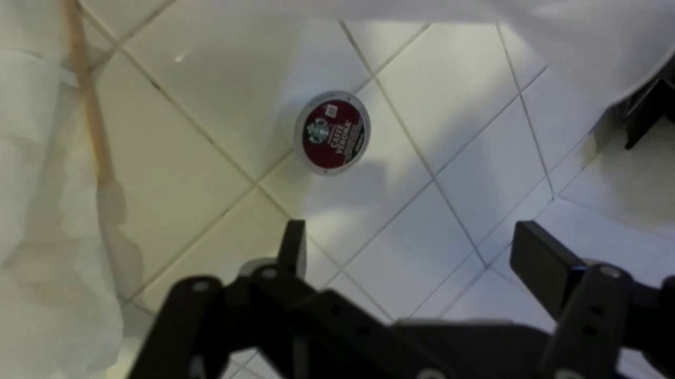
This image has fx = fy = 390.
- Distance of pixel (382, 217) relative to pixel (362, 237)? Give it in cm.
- 2.4 centimetres
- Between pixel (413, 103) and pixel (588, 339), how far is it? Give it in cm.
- 23.8 centimetres
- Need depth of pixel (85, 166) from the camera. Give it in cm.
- 20.9 centimetres
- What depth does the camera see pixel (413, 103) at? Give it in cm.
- 29.8 centimetres
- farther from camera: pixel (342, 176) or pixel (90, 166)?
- pixel (342, 176)
